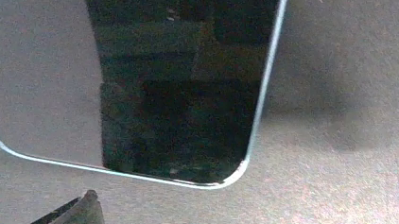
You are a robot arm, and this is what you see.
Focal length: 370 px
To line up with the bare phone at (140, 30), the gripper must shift left.
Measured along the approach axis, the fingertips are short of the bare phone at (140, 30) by 2.0cm.
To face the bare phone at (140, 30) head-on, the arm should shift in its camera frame up.
